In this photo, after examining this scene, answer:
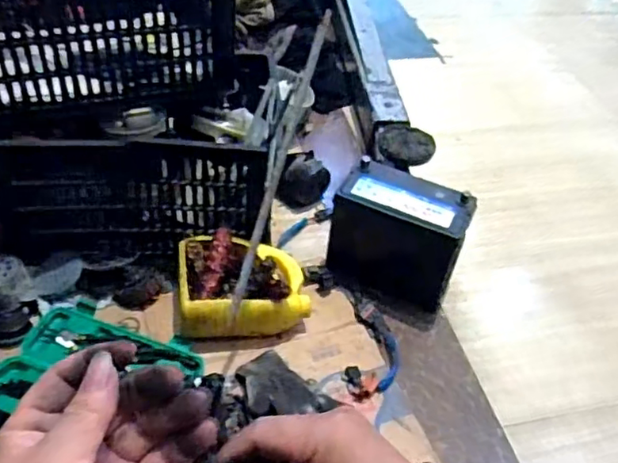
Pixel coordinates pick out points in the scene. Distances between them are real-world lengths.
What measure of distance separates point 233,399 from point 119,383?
669 mm

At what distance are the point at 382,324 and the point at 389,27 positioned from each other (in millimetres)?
1295

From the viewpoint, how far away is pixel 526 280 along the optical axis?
135.9cm

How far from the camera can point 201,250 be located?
104.6 cm

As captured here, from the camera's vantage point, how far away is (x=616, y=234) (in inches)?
52.56

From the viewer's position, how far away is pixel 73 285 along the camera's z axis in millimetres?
1091

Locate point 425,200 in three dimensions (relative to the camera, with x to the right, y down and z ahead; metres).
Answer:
(0.206, -0.055, 1.057)

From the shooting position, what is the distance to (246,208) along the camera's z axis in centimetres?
109.2

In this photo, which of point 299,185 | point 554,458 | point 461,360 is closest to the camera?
point 554,458

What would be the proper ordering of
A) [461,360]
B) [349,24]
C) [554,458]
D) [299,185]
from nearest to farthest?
[554,458]
[461,360]
[299,185]
[349,24]

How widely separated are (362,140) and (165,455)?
1.28 m

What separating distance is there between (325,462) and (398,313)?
84.5cm

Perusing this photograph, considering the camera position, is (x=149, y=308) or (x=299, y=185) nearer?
(x=149, y=308)

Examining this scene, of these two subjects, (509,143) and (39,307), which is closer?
(39,307)

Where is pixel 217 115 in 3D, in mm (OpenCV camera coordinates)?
(-181, -230, 1181)

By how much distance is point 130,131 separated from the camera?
109.1 centimetres

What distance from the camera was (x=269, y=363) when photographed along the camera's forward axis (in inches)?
38.67

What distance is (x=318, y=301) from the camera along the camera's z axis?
1.13 meters

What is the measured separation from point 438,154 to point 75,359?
1.60 meters

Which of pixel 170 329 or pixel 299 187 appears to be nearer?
pixel 170 329

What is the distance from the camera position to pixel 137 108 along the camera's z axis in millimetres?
1071

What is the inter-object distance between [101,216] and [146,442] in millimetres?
825

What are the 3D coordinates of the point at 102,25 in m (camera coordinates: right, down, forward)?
(-0.329, -0.327, 0.949)
